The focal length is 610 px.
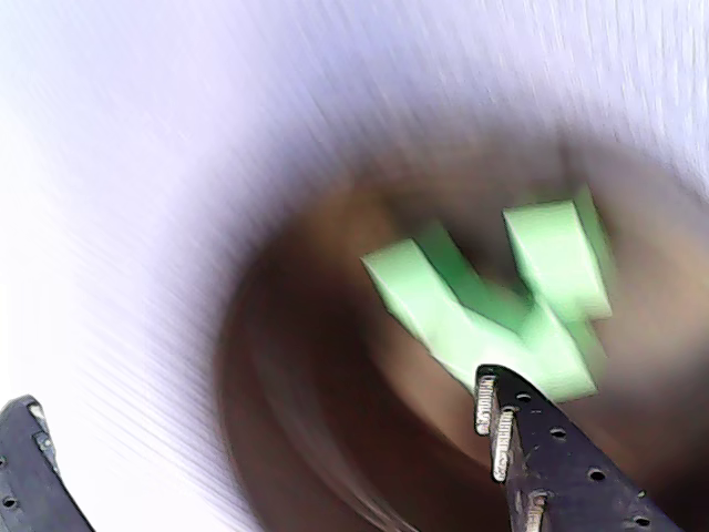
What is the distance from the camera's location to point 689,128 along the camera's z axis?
0.638 feet

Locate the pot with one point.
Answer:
(287,377)

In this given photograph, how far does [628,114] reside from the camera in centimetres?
20.7
